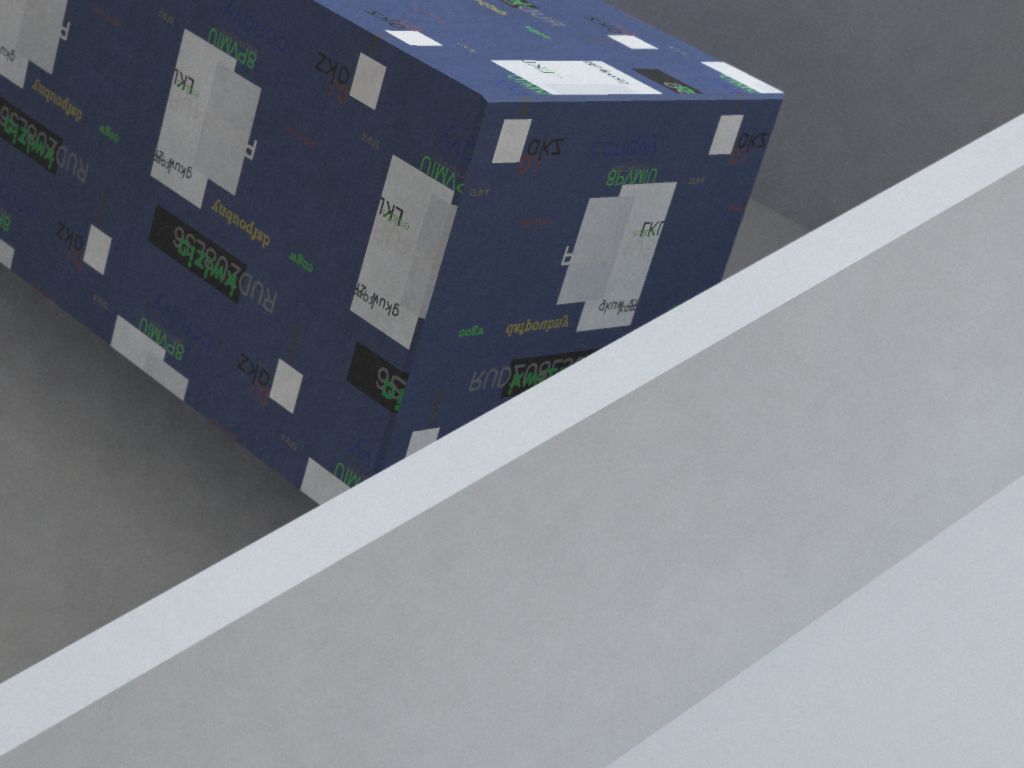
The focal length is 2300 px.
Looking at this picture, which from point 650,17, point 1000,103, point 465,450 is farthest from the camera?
point 650,17

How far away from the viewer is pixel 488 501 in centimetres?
30.8

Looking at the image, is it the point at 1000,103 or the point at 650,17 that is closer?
the point at 1000,103

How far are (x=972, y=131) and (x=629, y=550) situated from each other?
0.466ft

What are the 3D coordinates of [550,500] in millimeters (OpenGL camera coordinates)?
(5, -16, -318)

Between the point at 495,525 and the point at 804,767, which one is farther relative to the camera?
the point at 804,767

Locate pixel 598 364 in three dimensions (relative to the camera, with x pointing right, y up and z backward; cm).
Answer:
(1.2, 0.3, -32.4)

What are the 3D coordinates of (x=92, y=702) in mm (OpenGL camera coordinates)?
(-49, -37, -270)

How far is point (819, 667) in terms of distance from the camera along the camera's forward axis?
38.4 centimetres

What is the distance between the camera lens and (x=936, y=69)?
17.27 inches

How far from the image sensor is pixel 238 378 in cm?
38.0

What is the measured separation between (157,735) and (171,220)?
5.06 inches

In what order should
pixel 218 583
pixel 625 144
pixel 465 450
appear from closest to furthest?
pixel 218 583 < pixel 465 450 < pixel 625 144

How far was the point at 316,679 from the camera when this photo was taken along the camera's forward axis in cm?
29.9

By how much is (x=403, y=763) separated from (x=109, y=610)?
84 millimetres

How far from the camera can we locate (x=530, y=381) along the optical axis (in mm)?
377

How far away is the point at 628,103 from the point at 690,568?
73 millimetres

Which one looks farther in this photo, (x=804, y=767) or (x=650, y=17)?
(x=650, y=17)

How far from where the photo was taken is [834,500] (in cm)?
37.7

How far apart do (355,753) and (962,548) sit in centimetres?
14.0

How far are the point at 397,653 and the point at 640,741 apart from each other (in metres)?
0.07

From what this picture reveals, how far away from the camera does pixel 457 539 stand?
30.7 cm

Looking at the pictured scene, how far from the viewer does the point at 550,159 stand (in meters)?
0.35
